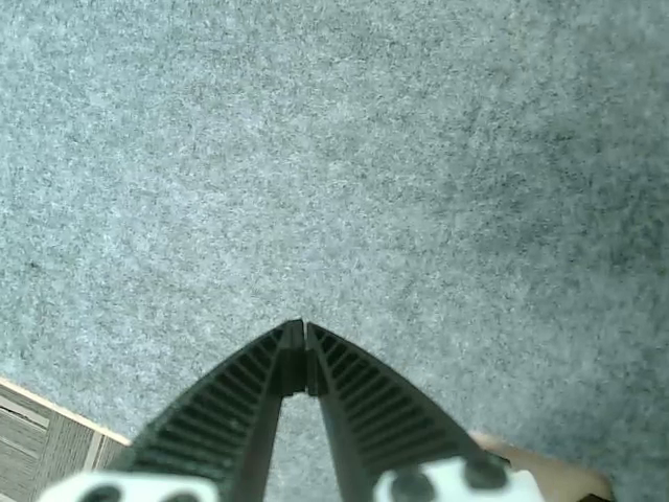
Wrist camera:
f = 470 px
(1) What's the camera depth reading for the point at (315,461) in metres?
Solution: About 0.263m from the camera.
(2) How far from the camera would you say the point at (636,396) is in metres?
Solution: The camera is 0.230m from the point at (636,396).
(3) Based on this photo, what's the distance between the point at (138,456) and the point at (636,396) in metres?
Solution: I'd say 0.237m.
(4) Has the point at (107,485) got more than 0.1m of space between it and the camera?
Solution: No
(5) The point at (43,429) — depth in metres?
Solution: The camera is 1.204m from the point at (43,429).
(6) what depth is the point at (244,100) at
In metres, please.
Solution: That's 0.257m.
